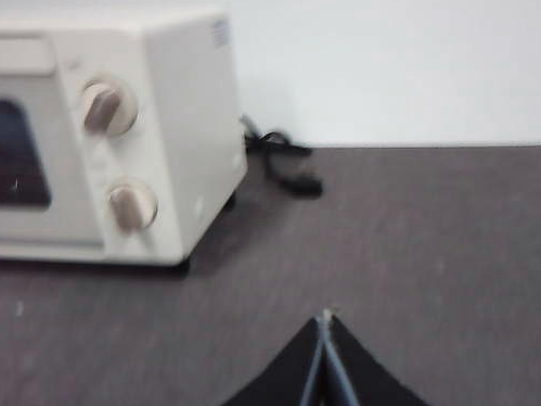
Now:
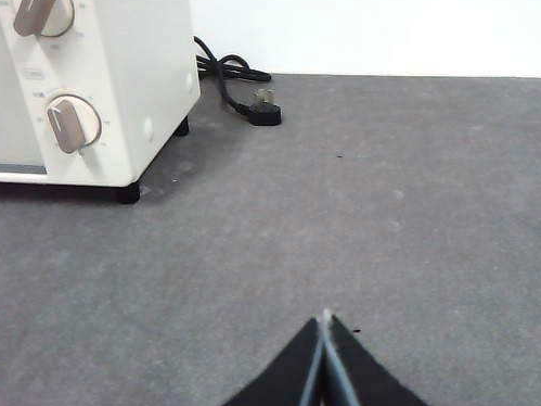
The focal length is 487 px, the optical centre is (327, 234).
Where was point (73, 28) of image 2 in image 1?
[135, 126]
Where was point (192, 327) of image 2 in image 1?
hidden
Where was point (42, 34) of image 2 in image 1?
[107, 133]
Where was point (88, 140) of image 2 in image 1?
[144, 223]
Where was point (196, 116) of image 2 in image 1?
[242, 192]
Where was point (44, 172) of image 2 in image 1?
[104, 252]
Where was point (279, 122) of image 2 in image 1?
[320, 194]
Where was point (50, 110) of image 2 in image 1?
[111, 197]
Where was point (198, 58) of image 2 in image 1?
[245, 137]
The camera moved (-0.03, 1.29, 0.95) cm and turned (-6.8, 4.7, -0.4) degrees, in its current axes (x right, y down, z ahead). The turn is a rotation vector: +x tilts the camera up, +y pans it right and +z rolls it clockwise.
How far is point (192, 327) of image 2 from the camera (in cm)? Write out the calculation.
Match in image 1: hidden, so can't triangulate
Depth: about 29.1 cm
